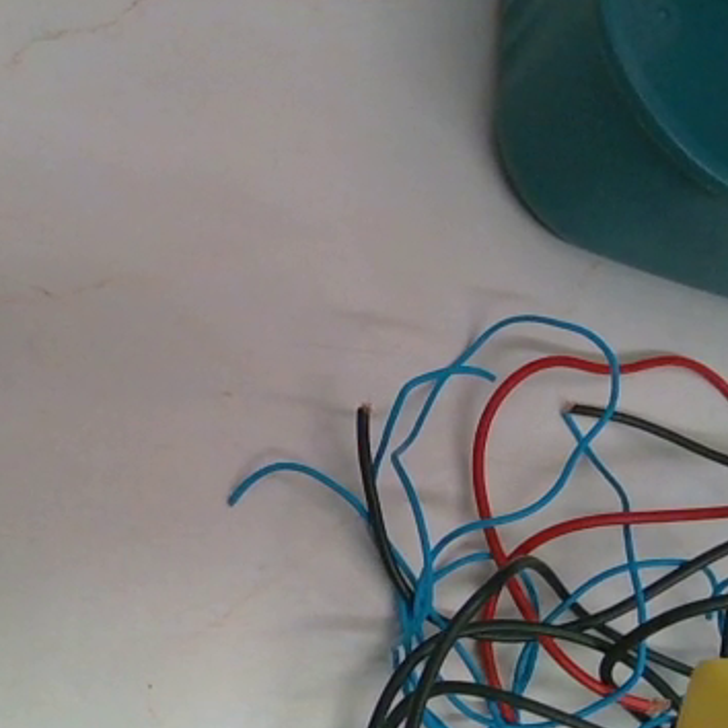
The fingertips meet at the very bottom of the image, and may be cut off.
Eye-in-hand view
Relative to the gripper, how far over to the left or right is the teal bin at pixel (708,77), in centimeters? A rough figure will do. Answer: right 16 cm
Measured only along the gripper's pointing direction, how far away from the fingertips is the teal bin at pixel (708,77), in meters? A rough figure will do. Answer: 0.25 m
